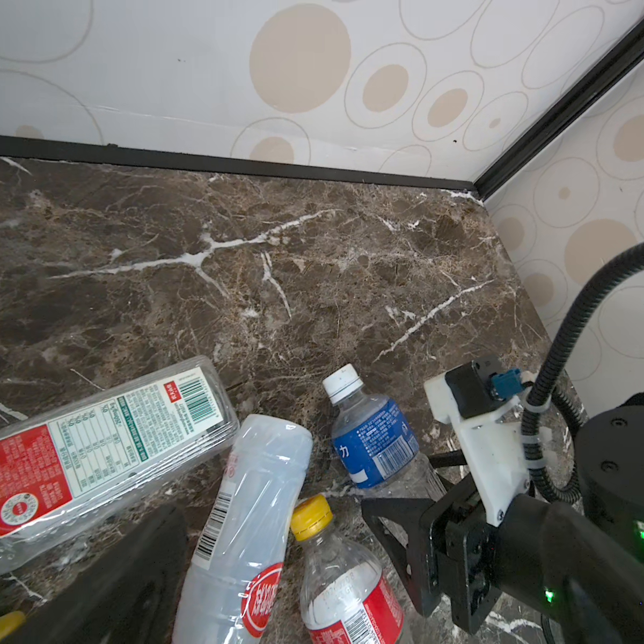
Prompt: How much space is there between your fingertips and the bottle at (232, 582)? (in centimeters) Leave out the unit.
Response: 16.5

